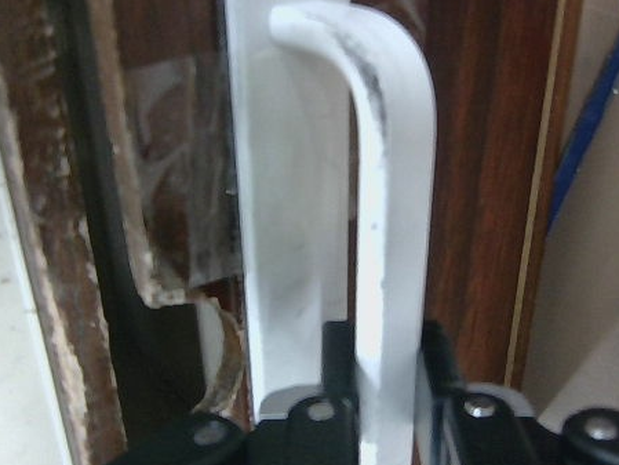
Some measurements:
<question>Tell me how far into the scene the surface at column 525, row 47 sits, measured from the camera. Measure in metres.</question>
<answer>0.222 metres</answer>
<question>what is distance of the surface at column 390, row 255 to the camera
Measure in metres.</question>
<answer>0.119 metres</answer>
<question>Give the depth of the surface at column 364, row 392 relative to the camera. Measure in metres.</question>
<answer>0.136 metres</answer>
